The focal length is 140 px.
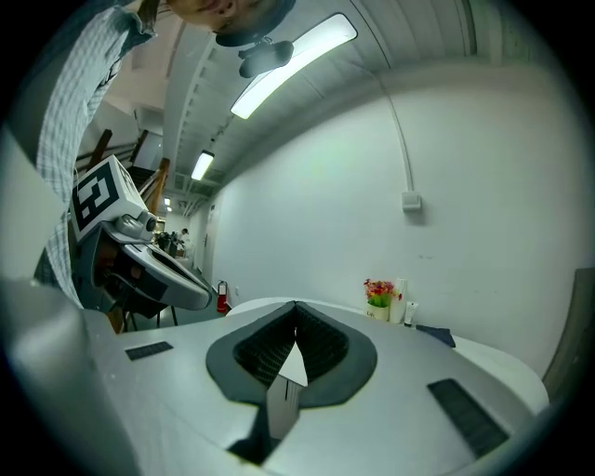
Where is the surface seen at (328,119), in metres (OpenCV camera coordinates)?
(0.259, -0.991, 1.008)

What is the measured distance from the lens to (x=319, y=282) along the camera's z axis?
2.862ft

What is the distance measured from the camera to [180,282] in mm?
105

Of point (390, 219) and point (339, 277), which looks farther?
point (339, 277)

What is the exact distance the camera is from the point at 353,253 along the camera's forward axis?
0.75 meters

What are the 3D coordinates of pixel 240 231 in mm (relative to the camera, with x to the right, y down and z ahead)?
(-793, -25, 1828)

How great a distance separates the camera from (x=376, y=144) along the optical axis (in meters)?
0.72

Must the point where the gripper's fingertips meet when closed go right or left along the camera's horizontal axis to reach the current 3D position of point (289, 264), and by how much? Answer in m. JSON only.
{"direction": "left", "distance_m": 0.065}

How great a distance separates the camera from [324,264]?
2.846 ft

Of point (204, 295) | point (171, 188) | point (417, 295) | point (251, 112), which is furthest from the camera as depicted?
point (171, 188)

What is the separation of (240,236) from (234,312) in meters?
1.41

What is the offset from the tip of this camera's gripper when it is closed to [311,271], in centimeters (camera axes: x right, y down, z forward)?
(9.6, 20.4, 81.9)

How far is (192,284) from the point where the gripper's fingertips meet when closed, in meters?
0.10

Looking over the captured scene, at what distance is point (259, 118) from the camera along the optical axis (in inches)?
58.03

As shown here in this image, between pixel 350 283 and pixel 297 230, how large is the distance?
55.4cm

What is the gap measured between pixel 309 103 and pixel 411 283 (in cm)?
183.5

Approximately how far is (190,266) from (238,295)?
4525 mm

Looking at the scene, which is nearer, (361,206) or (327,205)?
(361,206)

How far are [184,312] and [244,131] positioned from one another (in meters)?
2.78

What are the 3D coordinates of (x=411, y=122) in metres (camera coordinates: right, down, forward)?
(0.663, -0.657, 0.559)

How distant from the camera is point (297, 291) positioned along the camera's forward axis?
38.62 inches

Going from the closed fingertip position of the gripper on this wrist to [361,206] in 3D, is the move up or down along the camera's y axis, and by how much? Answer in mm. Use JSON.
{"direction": "up", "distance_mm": 207}

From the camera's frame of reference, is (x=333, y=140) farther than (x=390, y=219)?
Yes

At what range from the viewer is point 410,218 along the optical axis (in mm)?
570

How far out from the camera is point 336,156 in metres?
0.92

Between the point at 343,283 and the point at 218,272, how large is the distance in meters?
2.43

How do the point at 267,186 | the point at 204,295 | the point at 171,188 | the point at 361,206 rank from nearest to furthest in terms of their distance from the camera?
the point at 204,295 < the point at 361,206 < the point at 267,186 < the point at 171,188
